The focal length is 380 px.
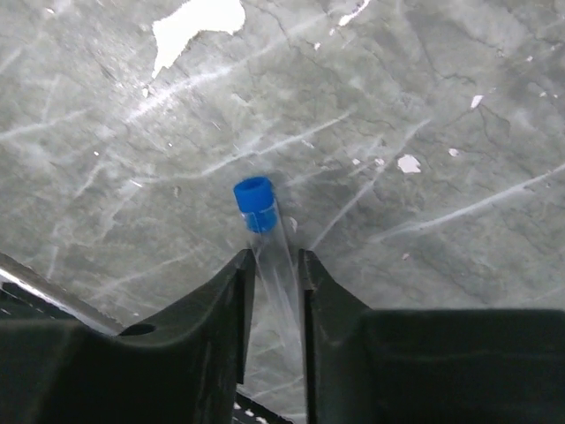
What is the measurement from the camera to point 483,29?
112 millimetres

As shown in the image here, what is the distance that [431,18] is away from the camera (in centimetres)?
11.1

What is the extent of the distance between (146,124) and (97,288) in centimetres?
7.7

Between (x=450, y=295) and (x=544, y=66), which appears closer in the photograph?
(x=544, y=66)

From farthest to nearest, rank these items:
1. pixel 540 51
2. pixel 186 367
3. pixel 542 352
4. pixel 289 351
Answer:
pixel 289 351, pixel 540 51, pixel 186 367, pixel 542 352

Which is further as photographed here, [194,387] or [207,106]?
[207,106]

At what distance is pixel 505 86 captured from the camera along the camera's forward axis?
119 mm

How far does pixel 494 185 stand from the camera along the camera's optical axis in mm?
135

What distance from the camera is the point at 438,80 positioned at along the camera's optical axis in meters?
0.119

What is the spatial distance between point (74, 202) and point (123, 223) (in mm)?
19

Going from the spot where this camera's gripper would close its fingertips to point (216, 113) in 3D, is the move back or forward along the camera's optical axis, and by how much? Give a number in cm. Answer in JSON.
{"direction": "back", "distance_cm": 2.2}

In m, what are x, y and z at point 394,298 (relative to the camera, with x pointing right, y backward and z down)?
(0.047, -0.159, 0.036)

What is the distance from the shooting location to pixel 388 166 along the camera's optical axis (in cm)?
13.3

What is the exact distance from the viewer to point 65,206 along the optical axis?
0.479 ft

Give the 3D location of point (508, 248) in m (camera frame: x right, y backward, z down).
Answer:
(0.088, -0.146, 0.014)

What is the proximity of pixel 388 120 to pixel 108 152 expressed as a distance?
3.83 inches

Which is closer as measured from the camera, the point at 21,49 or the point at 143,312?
the point at 21,49

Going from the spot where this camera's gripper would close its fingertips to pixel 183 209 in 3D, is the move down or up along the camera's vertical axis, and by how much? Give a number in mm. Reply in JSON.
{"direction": "up", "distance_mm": 19}

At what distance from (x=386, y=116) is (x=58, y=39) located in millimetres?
106

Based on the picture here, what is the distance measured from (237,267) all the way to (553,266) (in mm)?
125

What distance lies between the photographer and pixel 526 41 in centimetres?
11.3

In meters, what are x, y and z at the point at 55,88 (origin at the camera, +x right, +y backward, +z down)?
(-0.075, -0.126, -0.040)

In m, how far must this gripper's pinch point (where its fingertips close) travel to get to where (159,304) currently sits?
0.058

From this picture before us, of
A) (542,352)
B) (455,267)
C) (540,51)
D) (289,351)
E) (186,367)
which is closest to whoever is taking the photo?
(542,352)

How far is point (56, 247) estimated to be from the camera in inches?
6.10

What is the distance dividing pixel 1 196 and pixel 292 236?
11.1 centimetres

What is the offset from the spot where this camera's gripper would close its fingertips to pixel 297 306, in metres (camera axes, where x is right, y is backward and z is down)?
(0.009, -0.014, 0.022)
